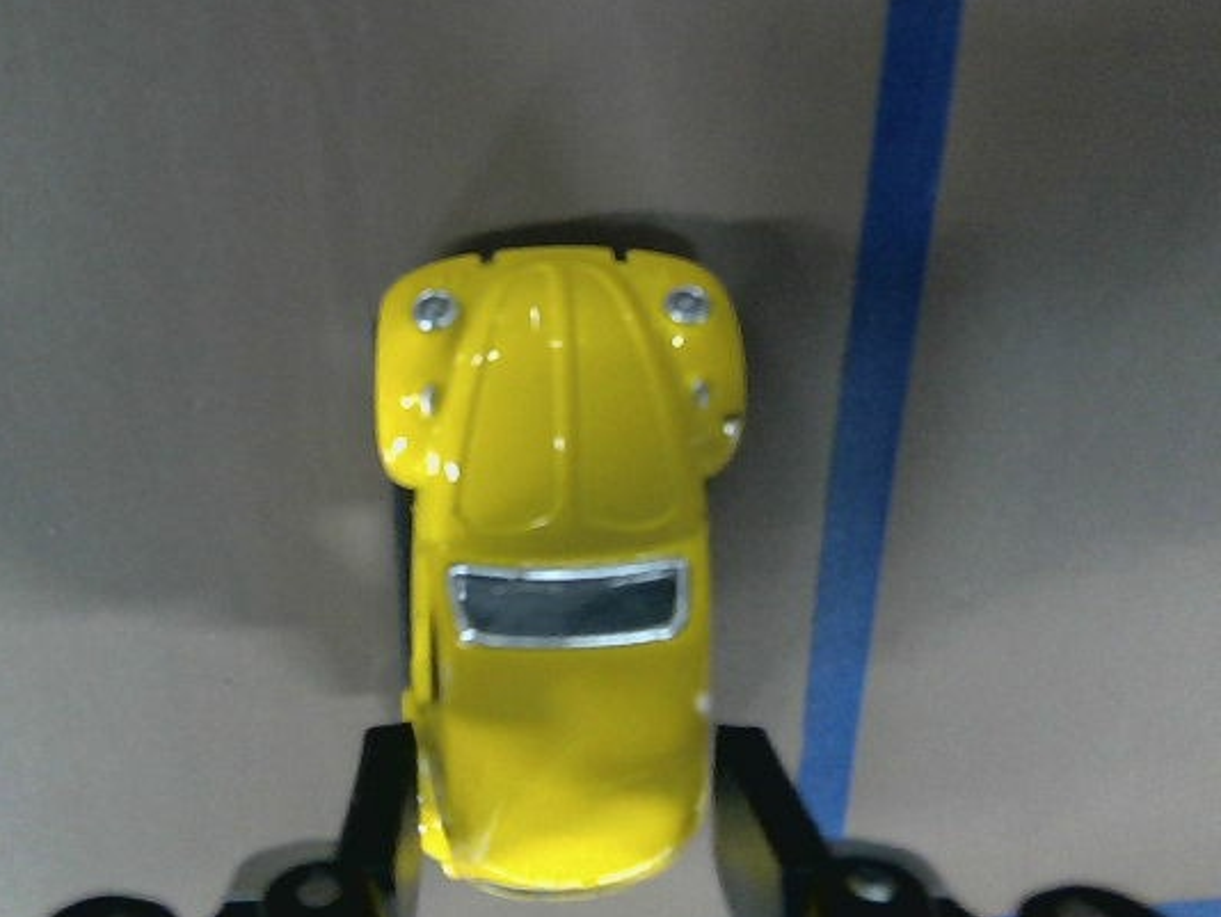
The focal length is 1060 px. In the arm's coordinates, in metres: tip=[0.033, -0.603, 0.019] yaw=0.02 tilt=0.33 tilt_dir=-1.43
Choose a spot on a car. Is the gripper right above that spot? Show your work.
Car: pixel (563, 380)
Going straight down, the gripper lands at: (576, 777)
Gap right in the picture ≈ -0.003 m
Gap up in the picture ≈ 0.065 m
Picture right, in the arm's axes = (cos(yaw), sin(yaw)) = (cos(0.02), sin(0.02)) = (1.000, 0.020)
Picture up, in the arm's axes = (-sin(yaw), cos(yaw)) = (-0.020, 1.000)
Move = gap right × picture right + gap up × picture up = -0.003 × (1.000, 0.020) + 0.065 × (-0.020, 1.000) = (-0.004, 0.065) m
Goal = tip + move = (0.033, -0.603) + (-0.004, 0.065) = (0.029, -0.538) m
Length of the move = √((-0.004)² + 0.065²) = 0.065 m
Lined up (within 0.02 m)? 0.065 ≥ 0.02, so no
